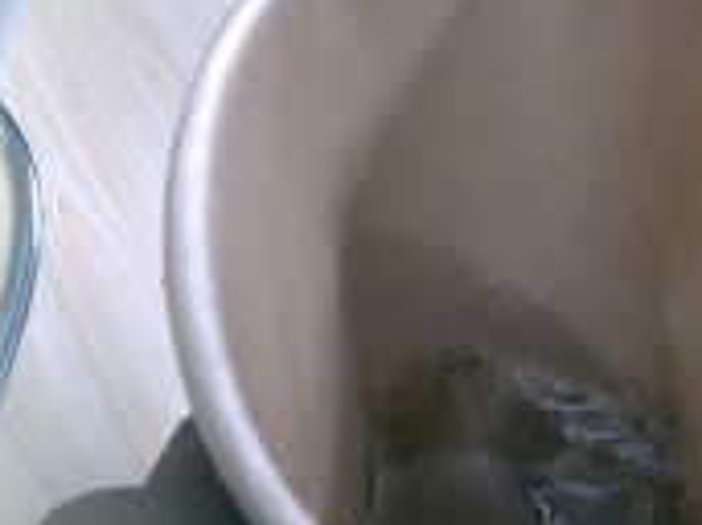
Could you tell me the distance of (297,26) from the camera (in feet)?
0.268

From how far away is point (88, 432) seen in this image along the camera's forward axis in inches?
11.52

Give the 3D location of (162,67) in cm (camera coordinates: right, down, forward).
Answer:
(-8.5, -8.9, 42.5)

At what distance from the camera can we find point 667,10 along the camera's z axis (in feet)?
0.292

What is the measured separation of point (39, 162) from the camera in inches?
13.86

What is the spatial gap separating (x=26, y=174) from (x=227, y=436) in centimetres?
12.5

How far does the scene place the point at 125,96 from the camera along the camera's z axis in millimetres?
399

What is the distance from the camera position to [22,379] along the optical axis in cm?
29.2

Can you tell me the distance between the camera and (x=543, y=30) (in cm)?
9.5

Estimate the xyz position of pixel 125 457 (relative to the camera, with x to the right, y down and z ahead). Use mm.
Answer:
(-72, 63, 293)

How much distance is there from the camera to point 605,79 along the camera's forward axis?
0.097 meters

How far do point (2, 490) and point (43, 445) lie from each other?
0.063 ft

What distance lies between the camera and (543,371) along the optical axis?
0.434ft

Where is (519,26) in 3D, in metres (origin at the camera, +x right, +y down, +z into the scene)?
(0.018, -0.025, 0.095)
